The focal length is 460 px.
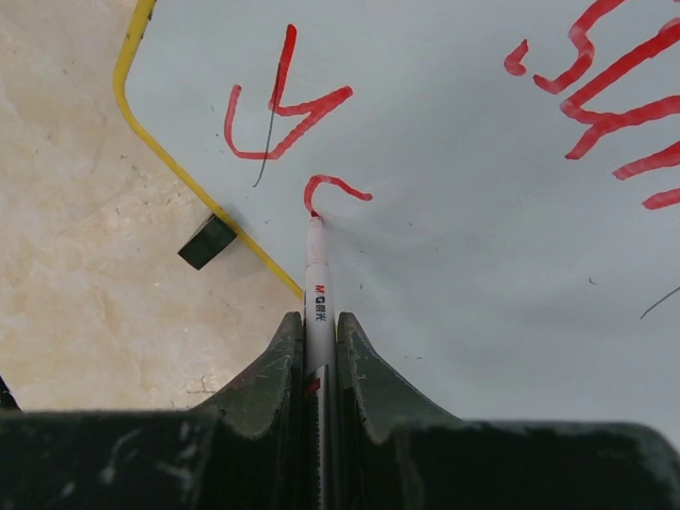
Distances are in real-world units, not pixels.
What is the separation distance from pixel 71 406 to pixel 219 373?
8.0cm

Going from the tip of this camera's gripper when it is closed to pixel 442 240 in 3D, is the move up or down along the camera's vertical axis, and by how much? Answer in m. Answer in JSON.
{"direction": "up", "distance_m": 0.027}

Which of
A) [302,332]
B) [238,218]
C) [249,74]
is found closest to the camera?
[302,332]

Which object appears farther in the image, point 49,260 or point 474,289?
point 49,260

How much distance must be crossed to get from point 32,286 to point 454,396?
0.719 feet

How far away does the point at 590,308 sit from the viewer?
0.154 m

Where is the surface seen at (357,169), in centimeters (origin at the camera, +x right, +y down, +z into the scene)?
(0.6, -3.1, 16.5)

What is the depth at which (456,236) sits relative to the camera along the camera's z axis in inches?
6.39

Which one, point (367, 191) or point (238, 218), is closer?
point (367, 191)

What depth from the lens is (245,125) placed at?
0.175 meters

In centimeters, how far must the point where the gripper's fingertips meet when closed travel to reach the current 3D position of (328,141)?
6.3

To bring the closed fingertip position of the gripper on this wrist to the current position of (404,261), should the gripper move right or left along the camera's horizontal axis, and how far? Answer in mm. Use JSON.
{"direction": "right", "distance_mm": 30}

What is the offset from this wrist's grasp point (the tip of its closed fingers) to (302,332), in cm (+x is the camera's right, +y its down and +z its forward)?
(-0.5, -0.1, -2.6)

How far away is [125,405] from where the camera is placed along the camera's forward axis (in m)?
0.247

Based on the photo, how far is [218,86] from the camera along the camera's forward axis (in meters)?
0.169

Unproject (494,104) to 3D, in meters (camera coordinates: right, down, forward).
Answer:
(0.043, -0.042, 0.129)

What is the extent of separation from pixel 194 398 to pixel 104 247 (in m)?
0.095

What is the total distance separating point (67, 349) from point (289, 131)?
17.3 cm

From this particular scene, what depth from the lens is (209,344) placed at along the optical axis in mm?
249

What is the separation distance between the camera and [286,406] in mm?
77

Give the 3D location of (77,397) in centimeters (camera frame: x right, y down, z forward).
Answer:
(-14.2, 7.7, 24.4)

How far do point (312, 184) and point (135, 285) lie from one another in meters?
0.122

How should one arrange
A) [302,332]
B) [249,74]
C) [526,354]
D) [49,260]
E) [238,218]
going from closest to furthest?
1. [302,332]
2. [249,74]
3. [526,354]
4. [238,218]
5. [49,260]

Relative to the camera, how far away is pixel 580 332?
6.38 inches

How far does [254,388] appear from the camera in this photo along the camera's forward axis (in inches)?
3.36

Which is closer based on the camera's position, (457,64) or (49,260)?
(457,64)

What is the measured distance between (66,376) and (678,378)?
10.87 inches
